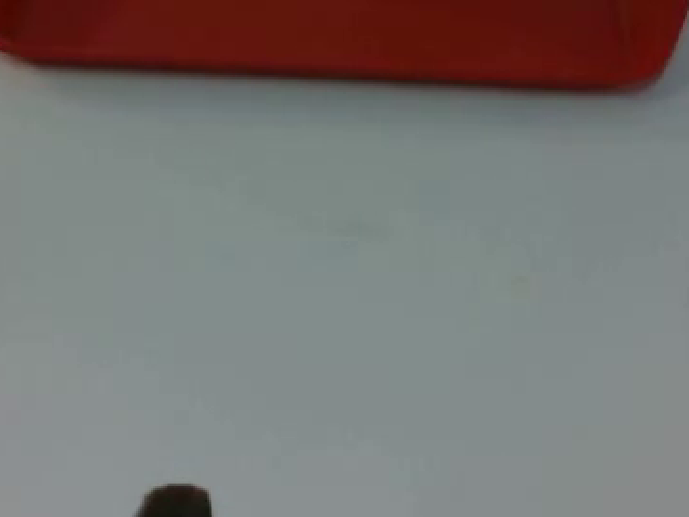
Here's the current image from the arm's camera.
[INFO] lens-to-point x=640, y=422 distance: 46.3 cm
[INFO] camera-to-tray at x=322, y=0 distance: 62.1 cm
[INFO] lens-to-point x=680, y=387 distance: 47.4 cm
[INFO] distance from camera to point x=108, y=364: 47.2 cm
[INFO] point x=402, y=249 depth (from camera): 51.6 cm
[INFO] distance camera to point x=454, y=148: 55.8 cm
[INFO] point x=102, y=186 depth (from camera): 53.5 cm
